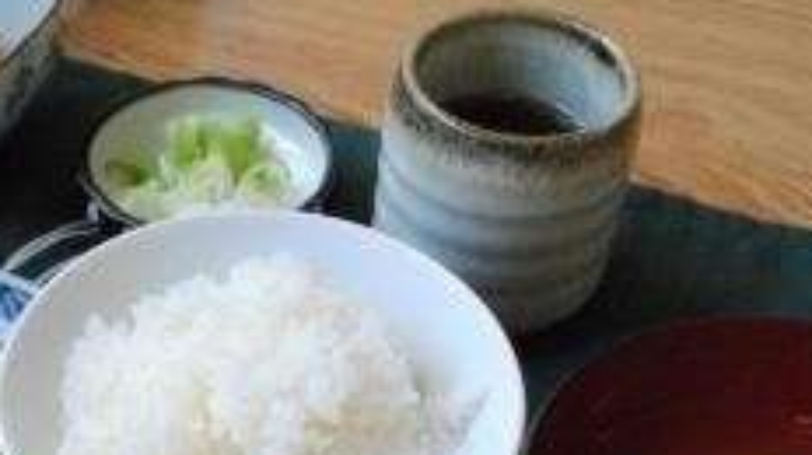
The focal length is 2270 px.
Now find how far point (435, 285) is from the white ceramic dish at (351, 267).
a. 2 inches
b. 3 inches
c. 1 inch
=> c
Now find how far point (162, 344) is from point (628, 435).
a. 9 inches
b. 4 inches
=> b
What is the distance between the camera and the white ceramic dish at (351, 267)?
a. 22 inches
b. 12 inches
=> a
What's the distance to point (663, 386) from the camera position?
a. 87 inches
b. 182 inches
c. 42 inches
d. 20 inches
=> d
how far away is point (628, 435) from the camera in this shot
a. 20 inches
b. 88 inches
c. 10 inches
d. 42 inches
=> a
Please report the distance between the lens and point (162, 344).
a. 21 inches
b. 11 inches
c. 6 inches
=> a
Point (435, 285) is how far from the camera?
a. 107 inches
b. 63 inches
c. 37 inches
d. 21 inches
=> d
